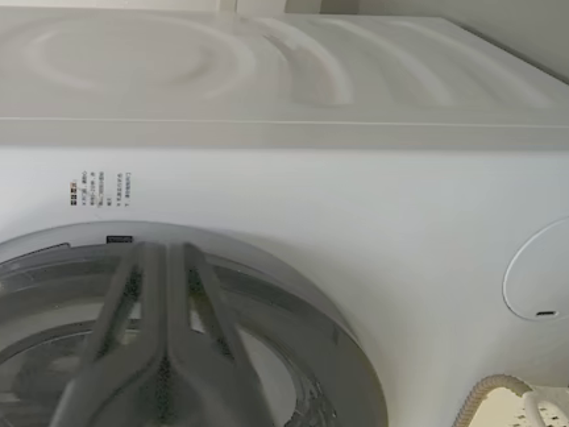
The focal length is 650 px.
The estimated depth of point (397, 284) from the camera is 55 cm.
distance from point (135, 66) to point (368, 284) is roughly 27 cm
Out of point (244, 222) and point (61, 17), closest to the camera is point (244, 222).
